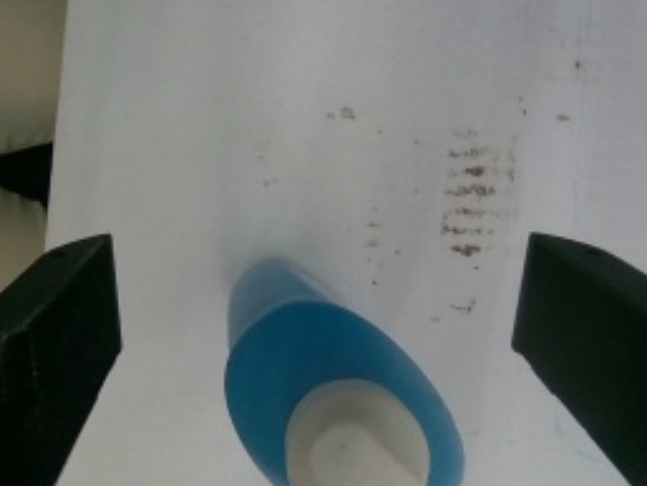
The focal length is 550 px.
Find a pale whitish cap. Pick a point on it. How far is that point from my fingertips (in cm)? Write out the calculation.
Where the fingertips would meet: pixel (308, 268), depth ≈ 11.2 cm
Pale whitish cap: pixel (358, 452), depth ≈ 11.4 cm
Ahead = object depth − fingertip depth = 11.4 − 11.2 = 0.2 cm
Right of the fingertips ≈ 1.1 cm
Down from the fingertips ≈ 3.8 cm
Distance = √(ahead² + right² + down²) = √(0.2² + 1.1² + 3.8²) = 4.0 cm
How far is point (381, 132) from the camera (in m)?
0.312
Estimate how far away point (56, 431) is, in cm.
7.6
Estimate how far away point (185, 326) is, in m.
0.310
